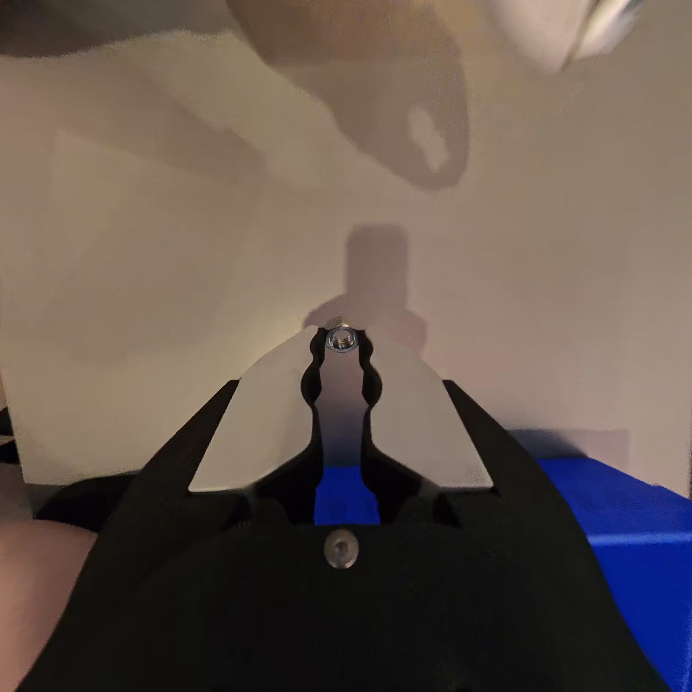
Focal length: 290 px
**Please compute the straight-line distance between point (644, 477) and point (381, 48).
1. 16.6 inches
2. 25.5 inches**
1.

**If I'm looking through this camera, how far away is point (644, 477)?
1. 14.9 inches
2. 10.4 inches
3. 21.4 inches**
2.

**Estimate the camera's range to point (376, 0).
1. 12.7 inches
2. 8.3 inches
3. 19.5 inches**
2.

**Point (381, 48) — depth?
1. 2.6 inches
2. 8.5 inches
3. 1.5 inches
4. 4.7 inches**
2.

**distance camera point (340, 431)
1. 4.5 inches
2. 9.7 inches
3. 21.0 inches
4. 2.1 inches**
2.

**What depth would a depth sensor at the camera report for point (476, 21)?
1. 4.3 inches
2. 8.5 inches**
2.

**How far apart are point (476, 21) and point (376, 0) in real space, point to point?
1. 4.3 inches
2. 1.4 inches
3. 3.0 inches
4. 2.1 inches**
3.

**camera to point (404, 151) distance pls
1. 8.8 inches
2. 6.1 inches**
1.

